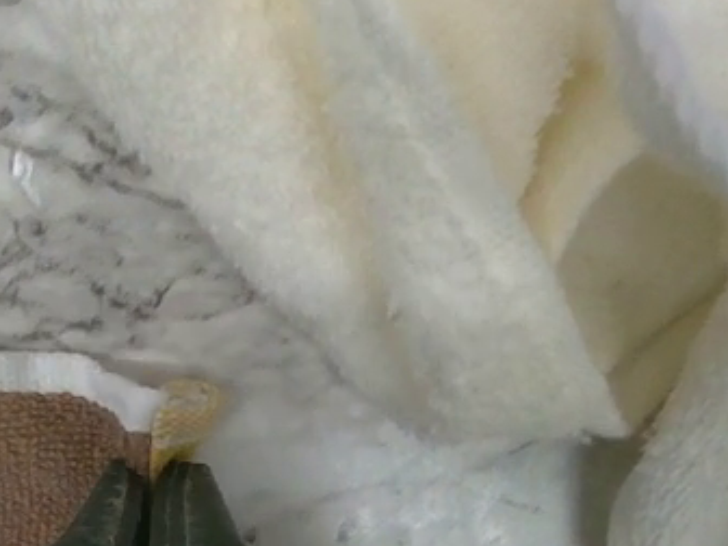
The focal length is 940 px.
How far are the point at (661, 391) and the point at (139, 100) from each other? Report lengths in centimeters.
8.7
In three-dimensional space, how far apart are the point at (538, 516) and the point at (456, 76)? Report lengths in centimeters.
8.0
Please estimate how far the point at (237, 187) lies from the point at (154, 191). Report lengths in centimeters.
2.5
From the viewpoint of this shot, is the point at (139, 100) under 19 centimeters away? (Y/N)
Y.
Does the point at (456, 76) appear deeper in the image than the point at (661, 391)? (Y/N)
N.
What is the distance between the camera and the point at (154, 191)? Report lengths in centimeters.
14.2
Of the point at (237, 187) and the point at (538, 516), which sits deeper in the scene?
point at (538, 516)
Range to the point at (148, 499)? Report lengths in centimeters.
12.3
